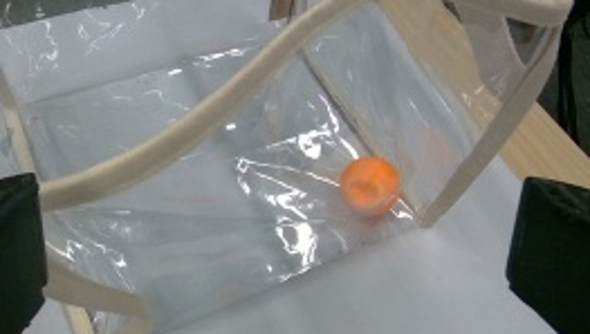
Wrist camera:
Would point column 108, row 106 be farther from the viewpoint than point column 52, row 323? Return a boolean.
True
Estimate how far from the lens point column 14, row 77 is. Tell me briefly.
Roughly 0.353 meters from the viewpoint.
What's the distance to point column 555, row 16 from the camera position? Tell me briefly.
Roughly 0.178 meters from the viewpoint.
depth from camera for point column 557, row 160
Tell me briefly.
Its depth is about 0.445 meters.
Which one is farther, camera-wise: point column 398, row 48 or point column 93, row 135? Tell me briefly.
Point column 398, row 48, I'd say.
